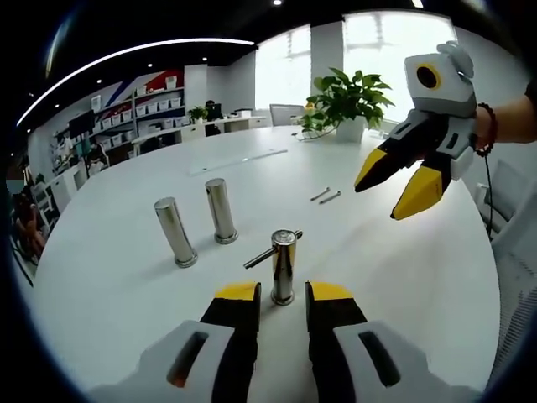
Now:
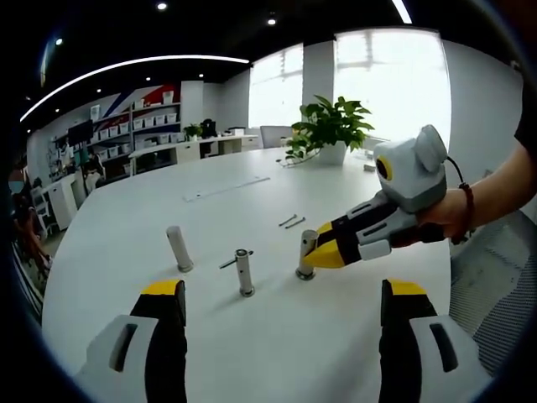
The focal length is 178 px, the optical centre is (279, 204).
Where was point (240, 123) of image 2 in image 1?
[246, 105]
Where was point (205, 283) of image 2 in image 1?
[215, 284]
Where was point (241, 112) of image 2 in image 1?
[247, 95]
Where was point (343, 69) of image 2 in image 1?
[353, 49]
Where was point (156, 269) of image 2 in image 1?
[146, 262]
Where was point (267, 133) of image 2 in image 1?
[276, 112]
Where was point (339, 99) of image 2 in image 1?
[356, 73]
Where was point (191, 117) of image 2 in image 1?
[196, 101]
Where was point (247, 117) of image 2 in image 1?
[254, 99]
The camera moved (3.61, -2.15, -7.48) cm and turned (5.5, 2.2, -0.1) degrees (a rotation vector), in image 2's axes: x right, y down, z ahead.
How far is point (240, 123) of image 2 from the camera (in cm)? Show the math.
In image 1: (246, 105)
Lens distortion: too large to triangulate
Depth ≈ 447.4 cm
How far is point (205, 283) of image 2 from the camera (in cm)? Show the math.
In image 1: (215, 284)
Lens distortion: too large to triangulate
Depth ≈ 19.8 cm
